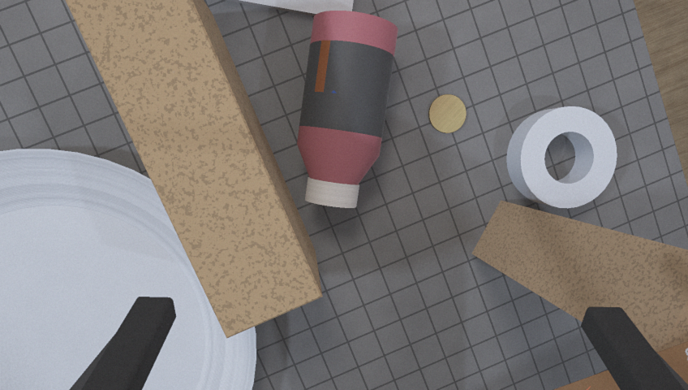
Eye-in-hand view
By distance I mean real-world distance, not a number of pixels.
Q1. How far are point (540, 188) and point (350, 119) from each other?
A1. ~13.0 cm.

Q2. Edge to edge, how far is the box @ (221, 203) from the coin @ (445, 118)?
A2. ~9.8 cm.

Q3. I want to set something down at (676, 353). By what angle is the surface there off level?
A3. ~90 degrees.

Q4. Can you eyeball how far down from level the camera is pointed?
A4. ~82 degrees.

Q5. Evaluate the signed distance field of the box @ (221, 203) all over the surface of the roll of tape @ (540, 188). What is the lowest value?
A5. ~13.5 cm.

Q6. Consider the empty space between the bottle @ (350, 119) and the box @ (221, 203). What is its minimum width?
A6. ~0.7 cm.

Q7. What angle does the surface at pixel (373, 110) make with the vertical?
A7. ~53 degrees.

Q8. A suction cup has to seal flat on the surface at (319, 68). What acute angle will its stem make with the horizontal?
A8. ~43 degrees.

